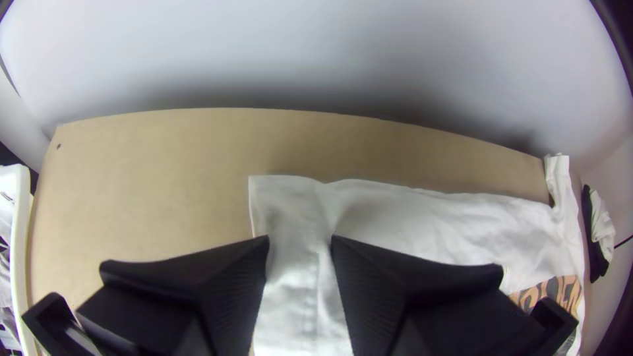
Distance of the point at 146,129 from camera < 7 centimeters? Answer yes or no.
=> no
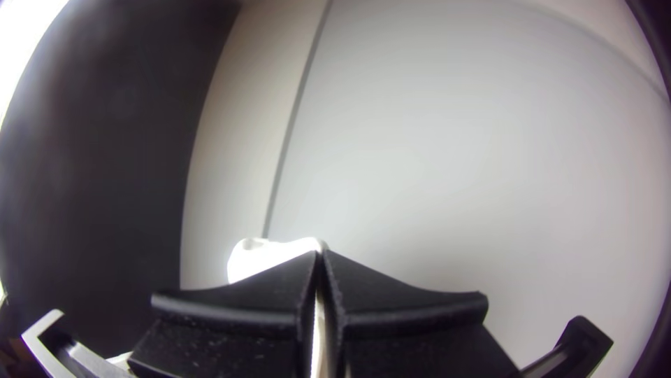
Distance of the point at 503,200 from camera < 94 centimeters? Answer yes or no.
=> yes
